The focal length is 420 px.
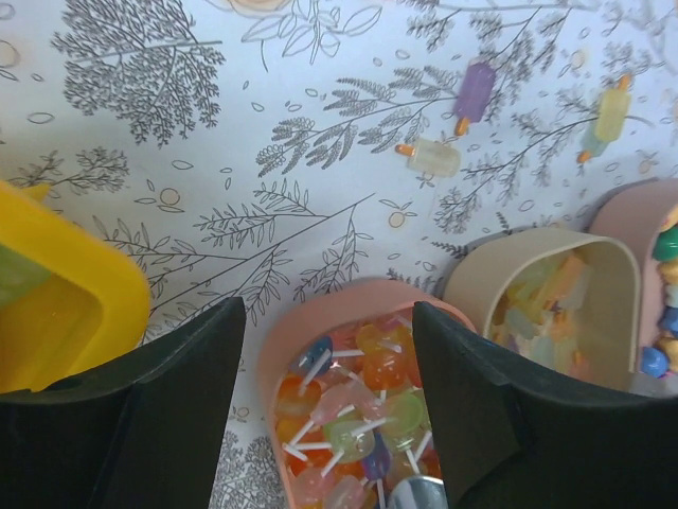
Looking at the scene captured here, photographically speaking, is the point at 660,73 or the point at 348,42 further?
the point at 660,73

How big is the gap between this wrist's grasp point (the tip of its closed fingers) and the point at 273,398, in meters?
0.052

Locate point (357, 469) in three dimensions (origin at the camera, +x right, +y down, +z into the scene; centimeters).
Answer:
(1.4, 11.0, 21.7)

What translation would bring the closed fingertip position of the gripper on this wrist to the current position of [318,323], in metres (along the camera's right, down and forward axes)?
(-0.004, 0.010, 0.027)

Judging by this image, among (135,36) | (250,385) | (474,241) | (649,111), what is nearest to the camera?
(135,36)

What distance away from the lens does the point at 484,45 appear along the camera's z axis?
20.3cm

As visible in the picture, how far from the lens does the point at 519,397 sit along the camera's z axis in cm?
6.6

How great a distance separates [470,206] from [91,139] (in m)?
0.181

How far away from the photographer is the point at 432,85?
0.199 meters

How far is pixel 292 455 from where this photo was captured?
0.200 metres

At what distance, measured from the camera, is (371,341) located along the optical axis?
20.1 cm

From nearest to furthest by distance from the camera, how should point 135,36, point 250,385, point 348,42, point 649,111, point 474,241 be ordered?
point 135,36 → point 348,42 → point 250,385 → point 474,241 → point 649,111

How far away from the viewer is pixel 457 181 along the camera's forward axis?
0.217 metres

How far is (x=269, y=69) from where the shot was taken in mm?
174

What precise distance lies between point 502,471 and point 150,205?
15.6 centimetres

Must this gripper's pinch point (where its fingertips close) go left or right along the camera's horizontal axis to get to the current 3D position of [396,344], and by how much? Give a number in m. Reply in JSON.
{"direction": "right", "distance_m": 0.034}

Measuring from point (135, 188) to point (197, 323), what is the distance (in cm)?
8.3

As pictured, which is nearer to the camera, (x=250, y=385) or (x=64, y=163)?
(x=64, y=163)

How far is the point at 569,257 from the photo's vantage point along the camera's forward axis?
22.1 centimetres

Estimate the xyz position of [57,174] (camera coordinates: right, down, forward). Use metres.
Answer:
(-0.105, -0.032, 0.157)

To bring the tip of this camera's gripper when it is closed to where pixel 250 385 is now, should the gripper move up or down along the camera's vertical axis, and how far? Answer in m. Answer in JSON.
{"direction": "down", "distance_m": 0.045}

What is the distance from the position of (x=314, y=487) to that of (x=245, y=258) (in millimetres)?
122

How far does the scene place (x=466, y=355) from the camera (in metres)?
0.092

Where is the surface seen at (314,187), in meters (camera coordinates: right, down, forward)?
(-0.008, -0.033, 0.192)

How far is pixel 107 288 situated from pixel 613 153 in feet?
0.916

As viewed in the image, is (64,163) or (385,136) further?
(385,136)

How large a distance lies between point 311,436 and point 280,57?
0.173 m
